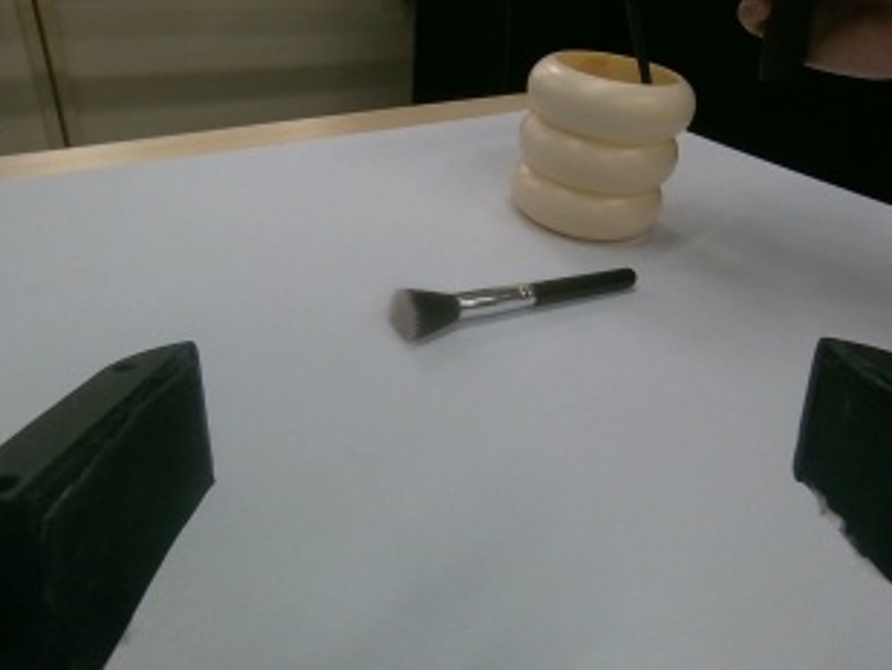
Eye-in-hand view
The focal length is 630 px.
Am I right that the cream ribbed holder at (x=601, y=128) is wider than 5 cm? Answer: Yes.
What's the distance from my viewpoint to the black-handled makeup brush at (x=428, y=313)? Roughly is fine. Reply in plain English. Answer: Approximately 29 cm.
